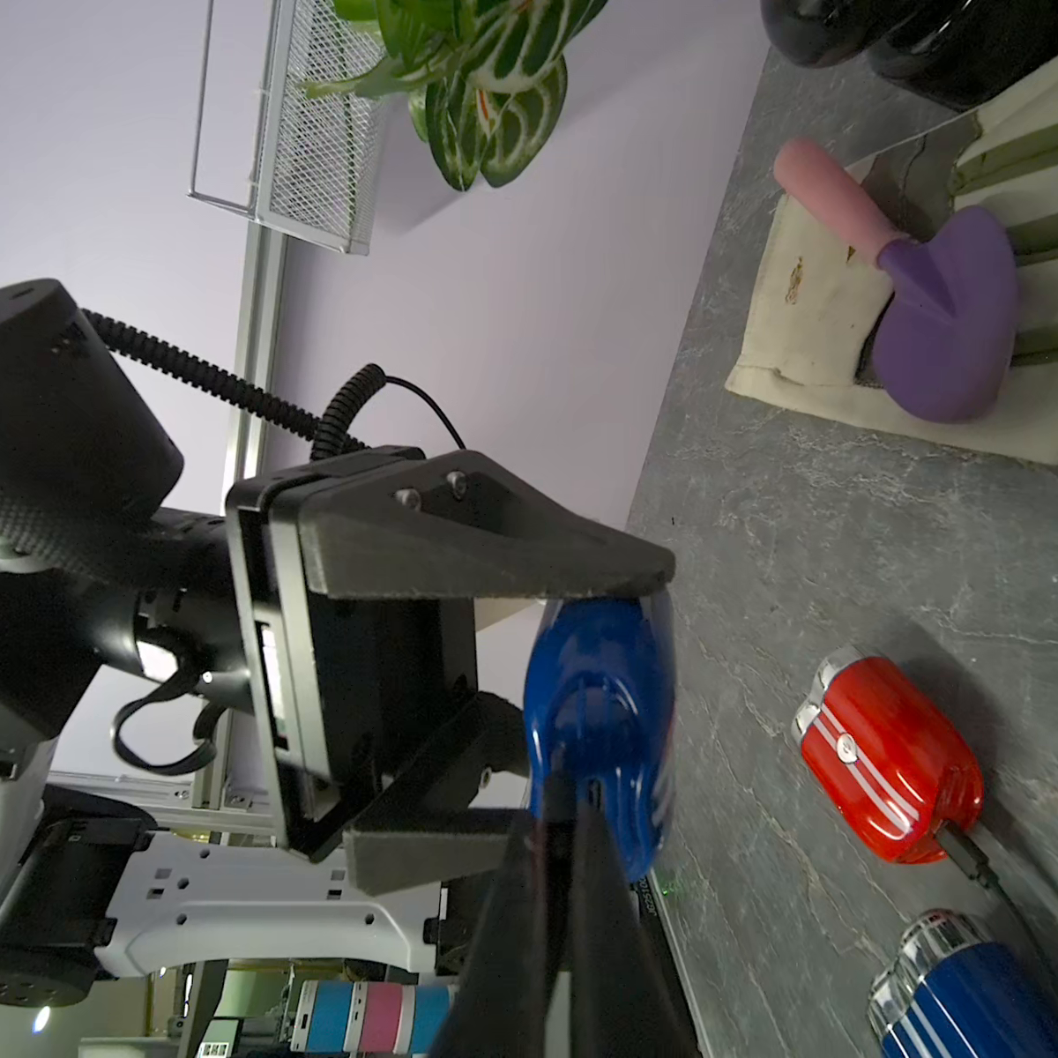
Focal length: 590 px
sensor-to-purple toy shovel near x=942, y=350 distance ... 242 mm
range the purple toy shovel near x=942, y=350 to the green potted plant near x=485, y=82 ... 201 mm
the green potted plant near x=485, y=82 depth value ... 200 mm
